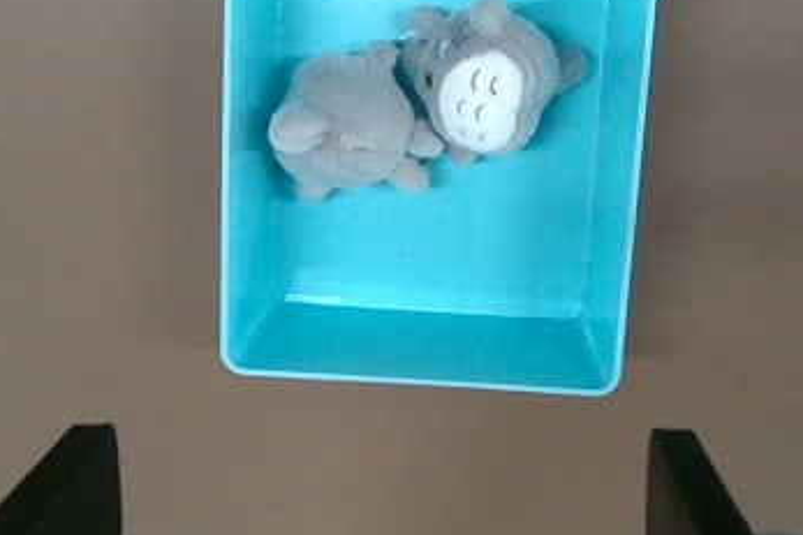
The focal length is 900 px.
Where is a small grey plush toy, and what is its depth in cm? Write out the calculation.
Pixel: (348, 130)
Opposite edges: (337, 54), (365, 183)
Size in the image = √((365 − 337)² + (183 − 54)²) = 132 px
Physical size ≈ 8.3 cm
Depth = focal length × physical size / size in the image = 900 × 8.3 / 132 = 56.6 cm
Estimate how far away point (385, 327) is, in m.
0.614
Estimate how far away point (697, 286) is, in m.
0.633
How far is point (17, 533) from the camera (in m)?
0.118
